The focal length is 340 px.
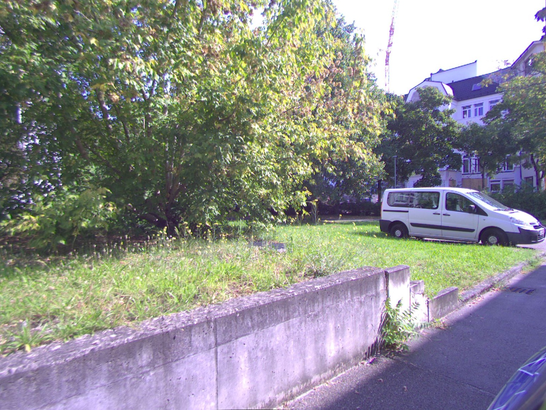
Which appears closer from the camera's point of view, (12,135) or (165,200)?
(12,135)

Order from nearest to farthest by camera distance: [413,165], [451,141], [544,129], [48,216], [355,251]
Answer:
[48,216] → [355,251] → [544,129] → [413,165] → [451,141]

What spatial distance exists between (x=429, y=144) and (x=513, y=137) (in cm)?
539

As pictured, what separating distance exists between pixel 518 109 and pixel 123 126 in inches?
1381

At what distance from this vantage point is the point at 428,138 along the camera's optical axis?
28317 mm

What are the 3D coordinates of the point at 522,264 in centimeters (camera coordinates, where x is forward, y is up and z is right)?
(747, -122, 528)

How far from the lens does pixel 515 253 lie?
8332 mm

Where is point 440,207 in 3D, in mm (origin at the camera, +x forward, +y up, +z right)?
(11545, -86, 5535)

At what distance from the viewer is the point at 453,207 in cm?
1134

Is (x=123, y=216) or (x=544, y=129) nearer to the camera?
(x=123, y=216)

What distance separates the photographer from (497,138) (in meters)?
25.1

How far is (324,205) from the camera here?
30.7 metres

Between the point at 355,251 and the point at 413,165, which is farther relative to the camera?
the point at 413,165

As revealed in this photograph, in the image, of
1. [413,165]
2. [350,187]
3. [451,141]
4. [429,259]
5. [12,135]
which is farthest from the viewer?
[451,141]

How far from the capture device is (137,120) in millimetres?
4635

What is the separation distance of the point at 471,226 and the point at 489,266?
435 centimetres

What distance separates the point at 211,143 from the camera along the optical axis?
4.41 meters

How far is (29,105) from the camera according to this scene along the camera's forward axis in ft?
11.9

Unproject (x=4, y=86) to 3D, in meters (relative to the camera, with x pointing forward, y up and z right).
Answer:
(3.24, 1.13, -2.68)

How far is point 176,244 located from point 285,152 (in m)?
2.50

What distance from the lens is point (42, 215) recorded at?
357 centimetres

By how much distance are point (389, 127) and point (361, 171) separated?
11.8 meters

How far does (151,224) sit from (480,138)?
2524 centimetres
